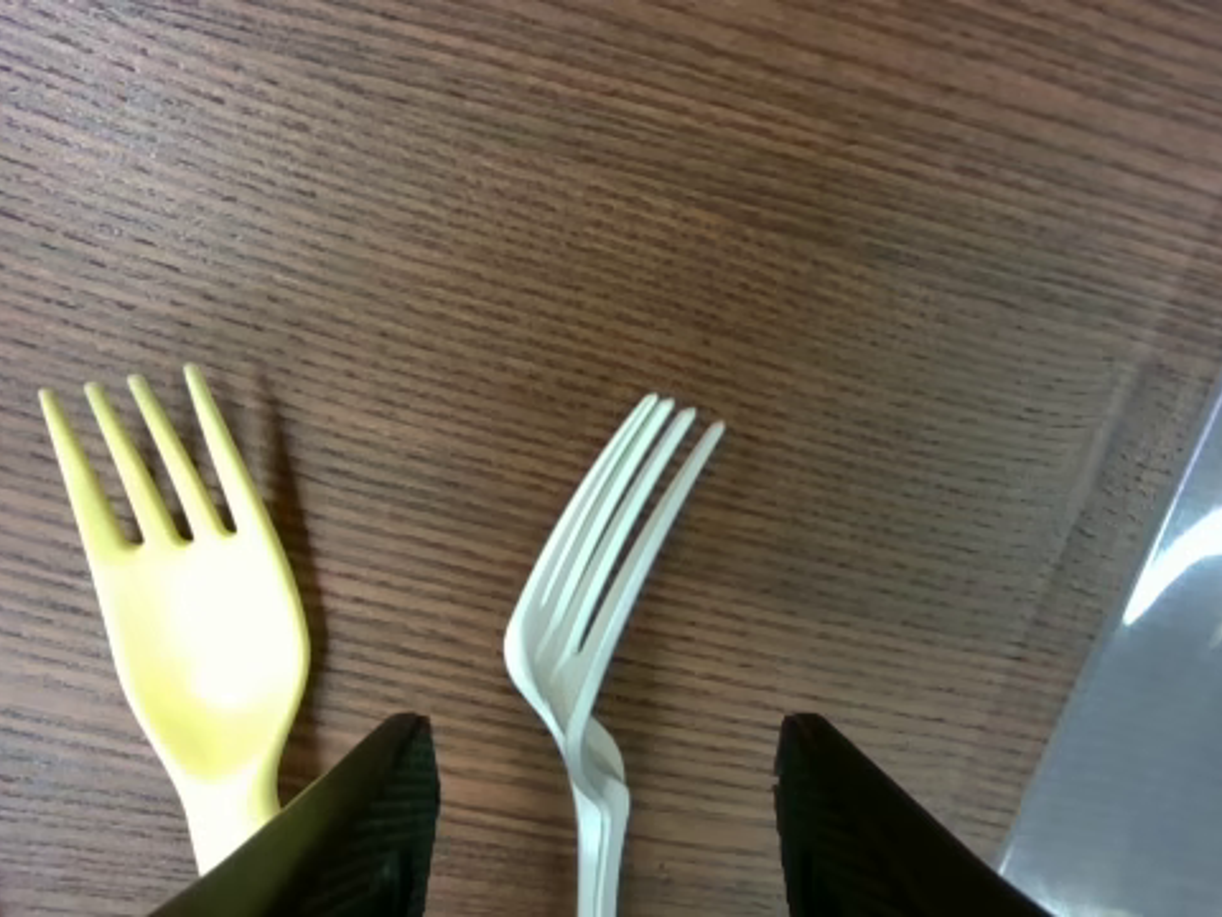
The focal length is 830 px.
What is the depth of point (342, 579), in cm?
11.9
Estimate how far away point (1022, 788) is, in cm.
14.2
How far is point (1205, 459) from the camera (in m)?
0.132
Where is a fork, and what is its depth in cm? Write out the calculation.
Location: (197, 594)
Opposite edges: (107, 636), (293, 583)
Size in the image = sqrt((293 - 107)**2 + (636 - 583)**2) = 193 px
True size ~ 2.6 cm
Distance = focal length * true size / size in the image = 830 * 2.6 / 193 = 11.2 cm
